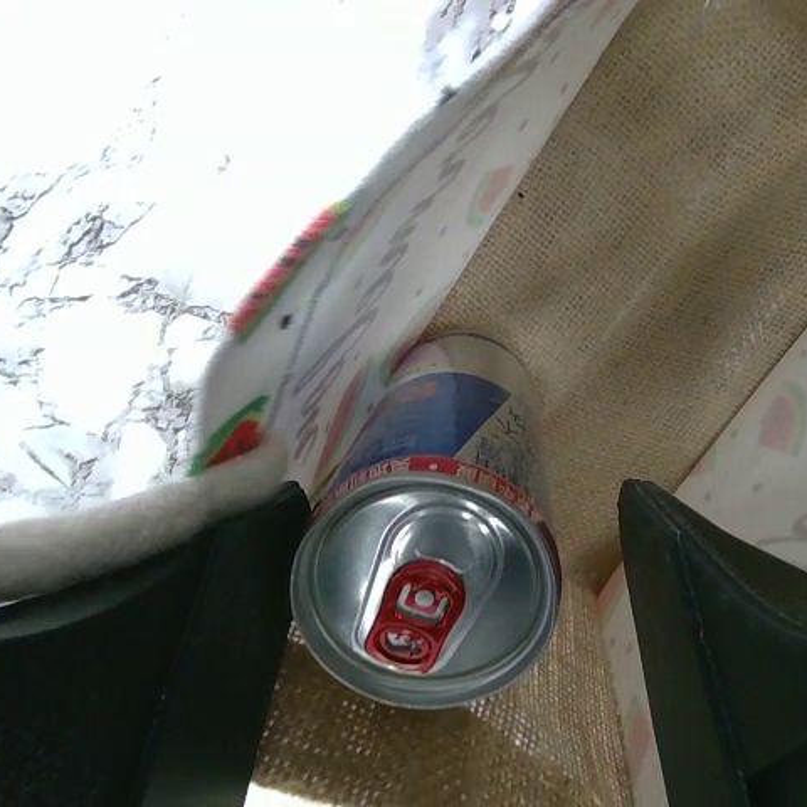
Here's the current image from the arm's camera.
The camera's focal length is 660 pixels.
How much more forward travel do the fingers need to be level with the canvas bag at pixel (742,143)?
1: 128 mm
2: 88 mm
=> 1: 128 mm
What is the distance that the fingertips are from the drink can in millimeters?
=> 30 mm
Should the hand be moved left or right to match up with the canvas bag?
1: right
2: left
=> 1: right
